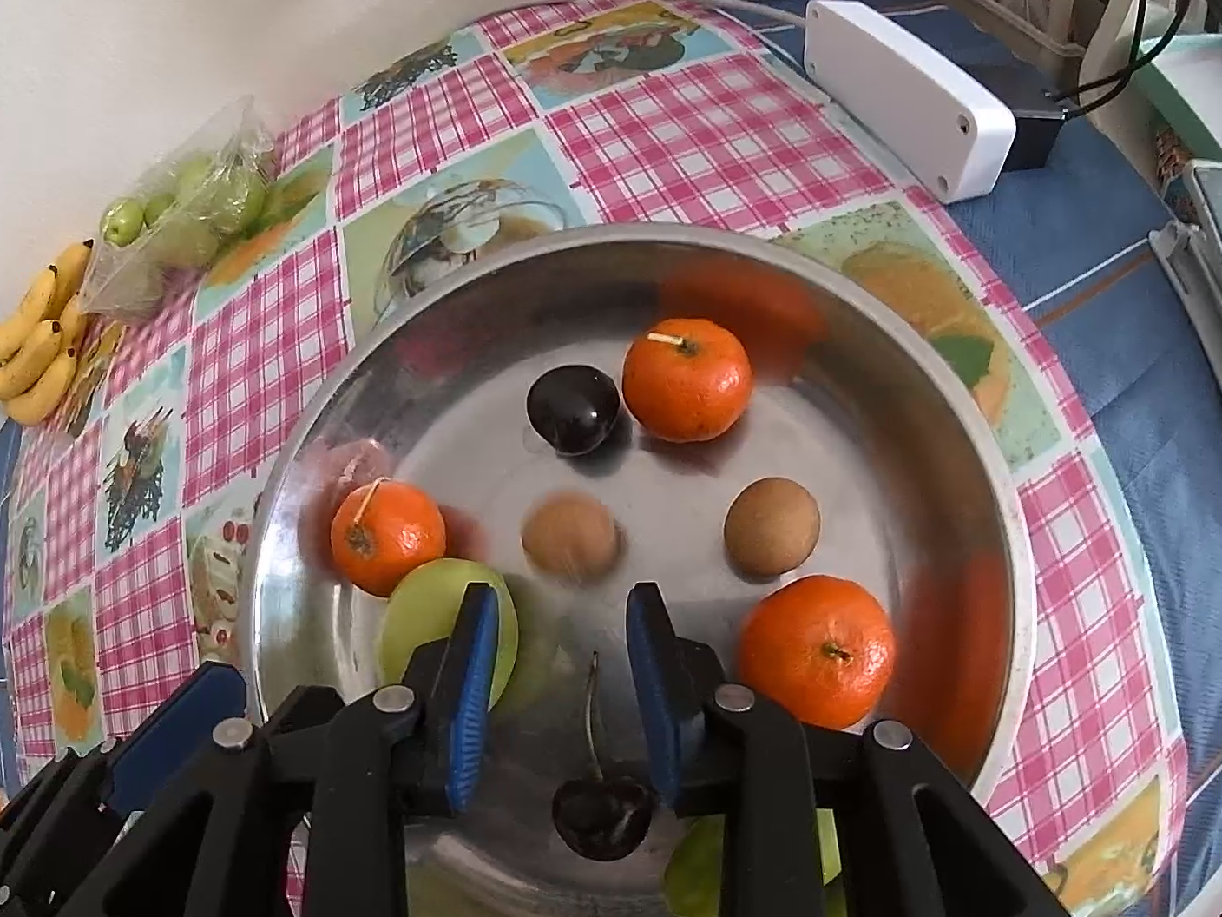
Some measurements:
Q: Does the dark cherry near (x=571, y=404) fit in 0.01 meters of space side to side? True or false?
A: false
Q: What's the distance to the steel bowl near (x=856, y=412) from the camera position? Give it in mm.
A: roughly 134 millimeters
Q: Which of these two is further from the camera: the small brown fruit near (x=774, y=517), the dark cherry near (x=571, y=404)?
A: the dark cherry
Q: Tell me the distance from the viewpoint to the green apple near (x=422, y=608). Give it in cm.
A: roughly 13 centimeters
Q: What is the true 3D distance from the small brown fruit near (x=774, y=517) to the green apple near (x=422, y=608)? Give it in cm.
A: roughly 9 centimeters
